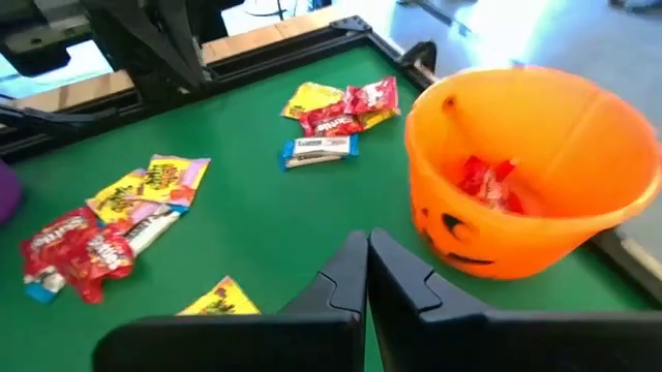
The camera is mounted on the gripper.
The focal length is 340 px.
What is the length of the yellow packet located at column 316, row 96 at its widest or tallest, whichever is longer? roughly 81mm
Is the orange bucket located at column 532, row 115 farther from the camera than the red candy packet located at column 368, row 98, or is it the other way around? the red candy packet
